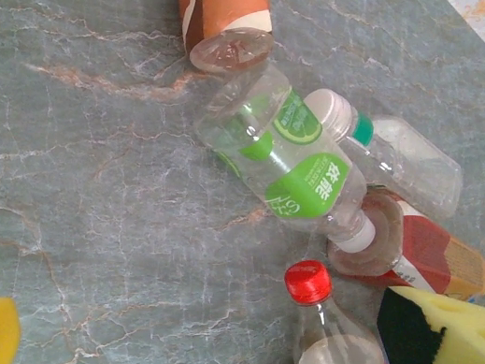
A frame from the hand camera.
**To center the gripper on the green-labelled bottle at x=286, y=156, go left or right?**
right

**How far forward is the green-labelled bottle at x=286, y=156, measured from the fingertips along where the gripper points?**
~0.137 meters

